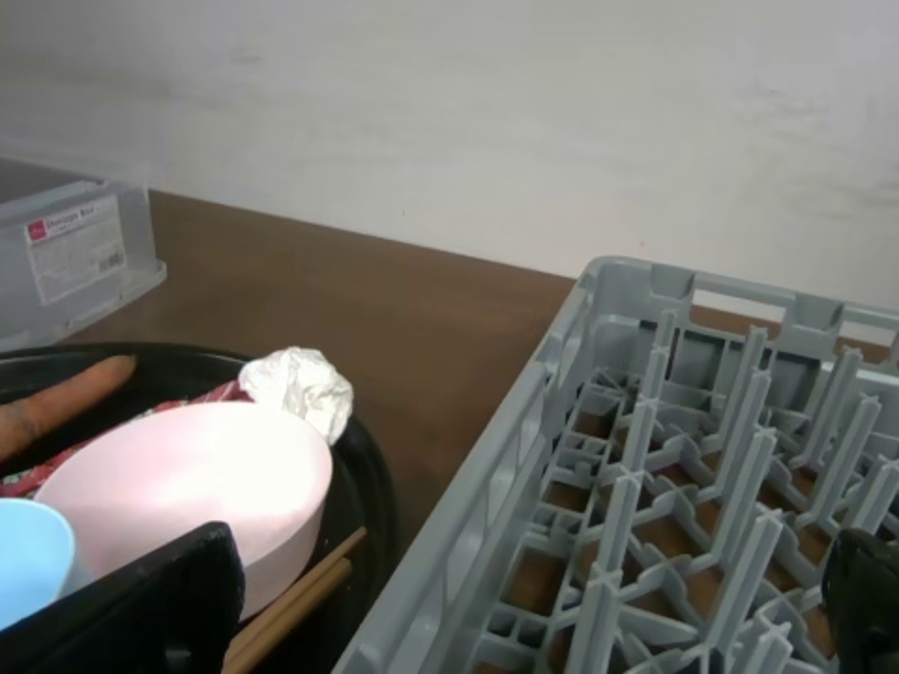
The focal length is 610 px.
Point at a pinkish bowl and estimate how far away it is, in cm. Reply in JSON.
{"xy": [216, 461], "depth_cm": 31.5}
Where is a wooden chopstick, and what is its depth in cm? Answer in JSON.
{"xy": [274, 624], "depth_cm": 25.0}
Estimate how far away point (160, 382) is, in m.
0.405
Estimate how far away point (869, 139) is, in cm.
51.7
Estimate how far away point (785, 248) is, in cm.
57.4
